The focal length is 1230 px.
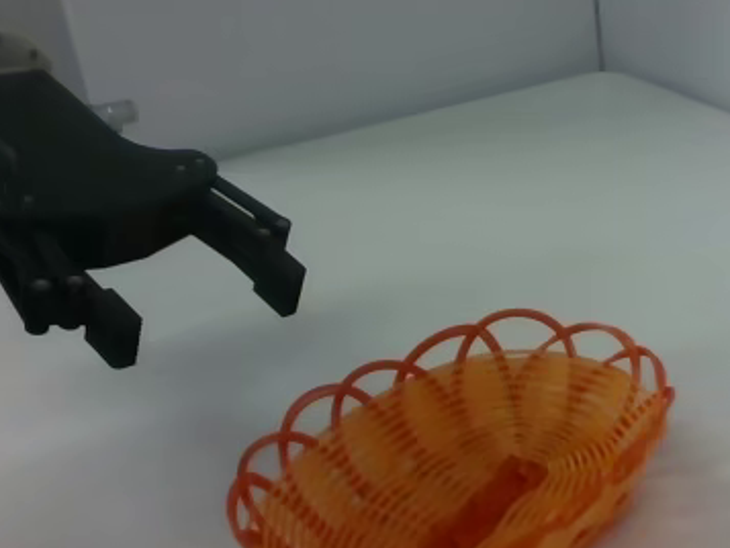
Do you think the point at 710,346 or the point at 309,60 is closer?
the point at 710,346

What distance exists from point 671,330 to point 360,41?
1.371ft

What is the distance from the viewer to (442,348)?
57.3 centimetres

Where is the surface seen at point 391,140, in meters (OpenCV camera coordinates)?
(0.019, -0.096, 0.879)

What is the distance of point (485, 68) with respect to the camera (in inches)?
36.70

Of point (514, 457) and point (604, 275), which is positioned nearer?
point (514, 457)

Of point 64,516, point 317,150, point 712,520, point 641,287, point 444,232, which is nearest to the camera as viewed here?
point 712,520

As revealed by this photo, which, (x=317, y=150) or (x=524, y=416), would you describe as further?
(x=317, y=150)

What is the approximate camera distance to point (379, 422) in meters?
0.465

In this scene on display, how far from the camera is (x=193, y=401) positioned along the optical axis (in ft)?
1.861

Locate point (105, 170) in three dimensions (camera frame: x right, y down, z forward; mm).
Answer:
(-93, -37, 449)

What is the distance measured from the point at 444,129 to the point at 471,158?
73mm

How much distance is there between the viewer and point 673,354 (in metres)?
0.532

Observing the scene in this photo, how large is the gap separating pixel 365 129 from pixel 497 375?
45.8cm

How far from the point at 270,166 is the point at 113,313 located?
426 mm

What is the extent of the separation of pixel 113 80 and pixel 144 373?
0.316 m

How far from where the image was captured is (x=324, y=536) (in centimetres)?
42.6

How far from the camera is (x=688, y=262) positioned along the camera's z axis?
0.613 metres

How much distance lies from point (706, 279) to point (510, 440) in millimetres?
182

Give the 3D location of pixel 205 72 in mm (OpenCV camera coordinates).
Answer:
(-111, -141, 870)

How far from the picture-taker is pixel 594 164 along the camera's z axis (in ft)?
2.508

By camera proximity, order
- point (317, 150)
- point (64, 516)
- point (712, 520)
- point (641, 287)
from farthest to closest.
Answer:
point (317, 150) > point (641, 287) > point (64, 516) > point (712, 520)

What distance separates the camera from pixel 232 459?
0.515m
